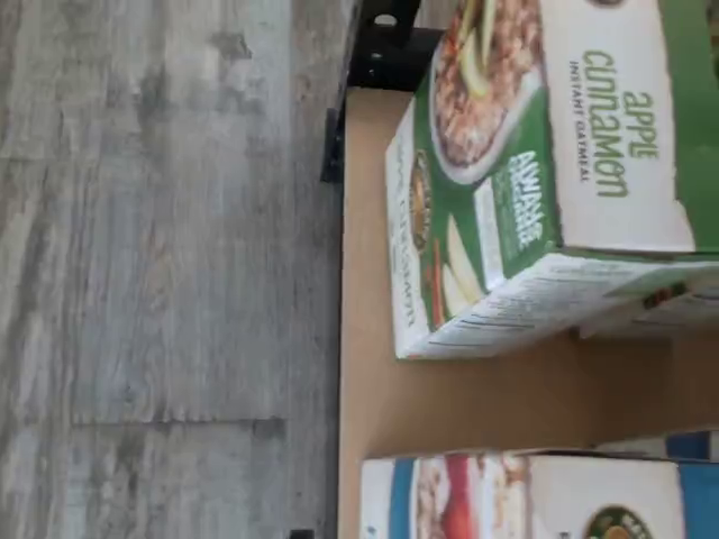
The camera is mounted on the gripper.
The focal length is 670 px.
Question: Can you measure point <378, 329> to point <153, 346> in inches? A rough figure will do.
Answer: 6 inches

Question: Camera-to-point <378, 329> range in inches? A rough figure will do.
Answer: 15 inches

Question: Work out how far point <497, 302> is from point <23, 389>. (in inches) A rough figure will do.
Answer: 13 inches

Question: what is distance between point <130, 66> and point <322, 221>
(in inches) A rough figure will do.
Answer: 7 inches

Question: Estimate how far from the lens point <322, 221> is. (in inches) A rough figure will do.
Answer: 19 inches

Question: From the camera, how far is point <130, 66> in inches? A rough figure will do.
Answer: 20 inches

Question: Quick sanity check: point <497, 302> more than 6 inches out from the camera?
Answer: Yes

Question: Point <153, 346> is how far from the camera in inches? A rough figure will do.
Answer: 17 inches

